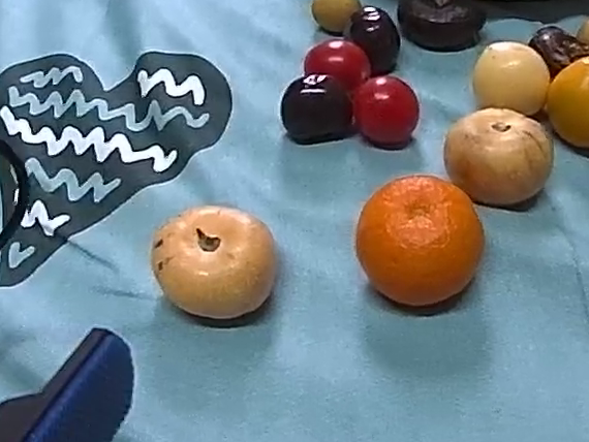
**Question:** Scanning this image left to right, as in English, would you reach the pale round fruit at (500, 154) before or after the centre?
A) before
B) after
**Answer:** B) after

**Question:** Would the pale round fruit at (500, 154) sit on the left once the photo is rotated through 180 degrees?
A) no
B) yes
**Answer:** B) yes

